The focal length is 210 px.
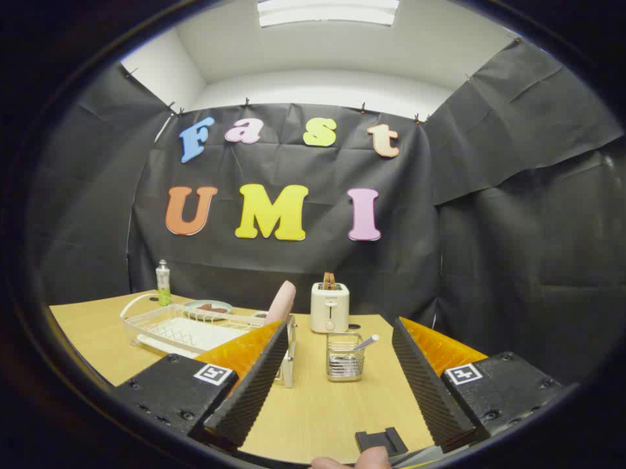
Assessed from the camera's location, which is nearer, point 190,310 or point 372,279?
point 190,310

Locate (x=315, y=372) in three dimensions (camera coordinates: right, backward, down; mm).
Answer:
(-7, -359, 339)

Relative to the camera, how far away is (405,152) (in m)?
1.042

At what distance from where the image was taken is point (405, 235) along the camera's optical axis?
99.7 cm

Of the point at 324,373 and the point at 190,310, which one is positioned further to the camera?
the point at 190,310

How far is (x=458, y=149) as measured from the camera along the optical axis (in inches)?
31.21

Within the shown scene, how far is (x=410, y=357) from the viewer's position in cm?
9.0

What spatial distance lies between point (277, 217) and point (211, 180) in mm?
458

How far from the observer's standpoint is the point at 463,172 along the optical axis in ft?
2.547

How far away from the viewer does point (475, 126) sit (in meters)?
0.628

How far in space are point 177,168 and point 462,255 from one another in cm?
164.1

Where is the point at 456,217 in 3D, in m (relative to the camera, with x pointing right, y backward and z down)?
(0.689, -0.842, -0.103)

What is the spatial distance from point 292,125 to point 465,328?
4.985ft

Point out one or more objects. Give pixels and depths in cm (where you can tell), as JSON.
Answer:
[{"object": "shallow grey-green dish", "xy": [208, 308]}, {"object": "small wire basket", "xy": [344, 357]}, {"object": "white toaster", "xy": [329, 307], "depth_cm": 62.0}, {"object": "slim green-and-clear bottle", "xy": [163, 283]}, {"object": "light wooden table", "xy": [324, 410]}, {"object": "pale pink plate", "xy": [280, 301]}]

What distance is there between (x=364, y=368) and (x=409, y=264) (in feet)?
2.406

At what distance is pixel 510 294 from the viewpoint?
0.455 metres

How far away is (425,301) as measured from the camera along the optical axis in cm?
94.0
